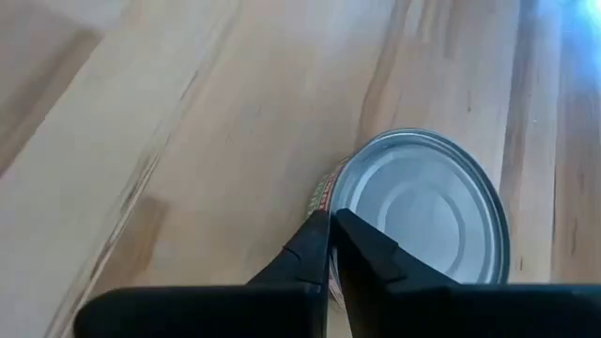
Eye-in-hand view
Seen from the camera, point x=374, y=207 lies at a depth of 13.2 cm.
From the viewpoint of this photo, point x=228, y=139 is 13.0 cm away.
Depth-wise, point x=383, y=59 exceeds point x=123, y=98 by 4.6 cm.
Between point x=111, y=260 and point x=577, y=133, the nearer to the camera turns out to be point x=111, y=260.
